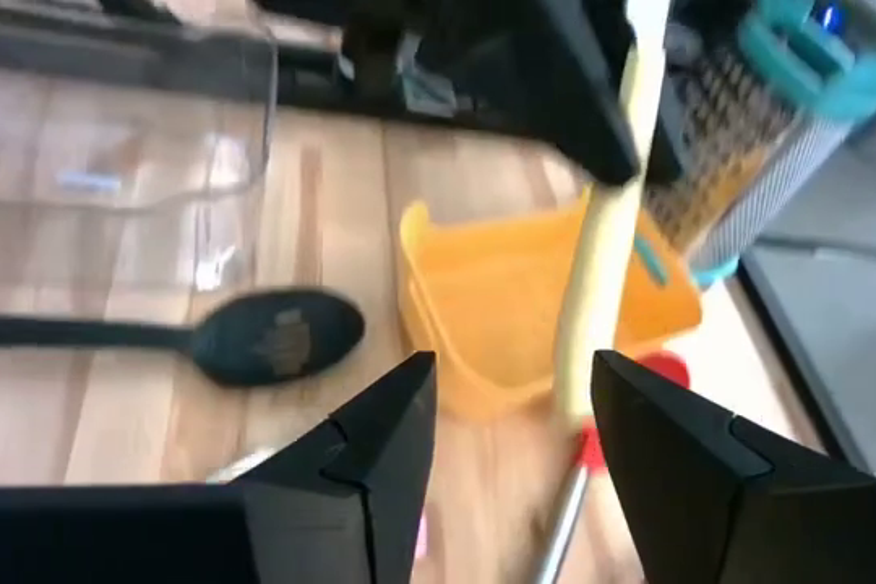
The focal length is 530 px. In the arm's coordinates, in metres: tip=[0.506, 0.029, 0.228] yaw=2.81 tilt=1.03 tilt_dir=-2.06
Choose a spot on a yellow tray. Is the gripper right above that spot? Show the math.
Yellow tray: pixel (484, 274)
Spot straight below the gripper: (392, 574)
Offset right in the picture ≈ 0.051 m
Offset up in the picture ≈ 0.214 m
Picture right, in the arm's axes = (cos(yaw), sin(yaw)) = (cos(2.81), sin(2.81)) = (-0.946, 0.326)
Picture up, in the arm's axes = (-sin(yaw), cos(yaw)) = (-0.326, -0.946)
Move = offset right × picture right + offset up × picture up = 0.051 × (-0.946, 0.326) + 0.214 × (-0.326, -0.946) = (-0.118, -0.186) m
Target = tip + move = (0.506, 0.029) + (-0.118, -0.186) = (0.388, -0.157) m
Length of the move = √((-0.118)² + (-0.186)²) = 0.220 m
Lined up (within 0.02 m)? 0.220 ≥ 0.02, so no
